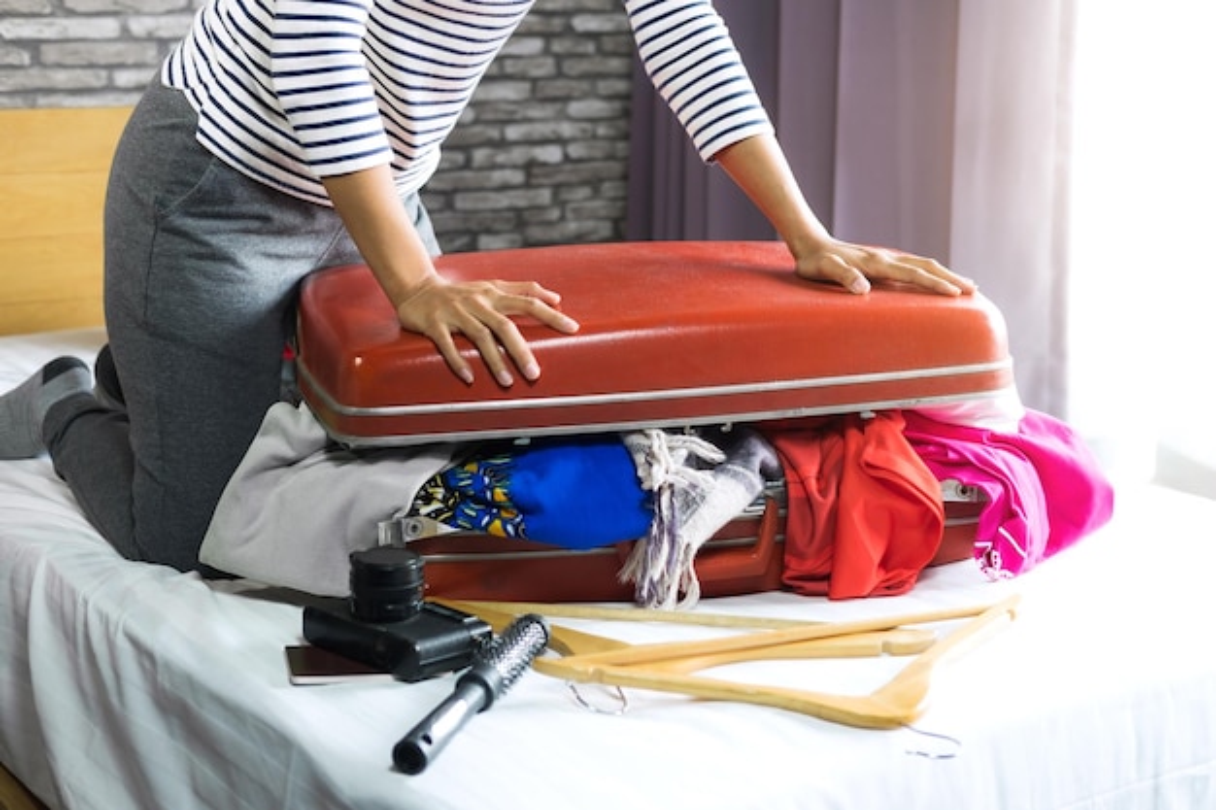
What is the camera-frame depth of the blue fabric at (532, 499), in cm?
141.4
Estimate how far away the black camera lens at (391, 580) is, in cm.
131.1
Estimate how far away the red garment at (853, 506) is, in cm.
148.3
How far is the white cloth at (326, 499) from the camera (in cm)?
145.1
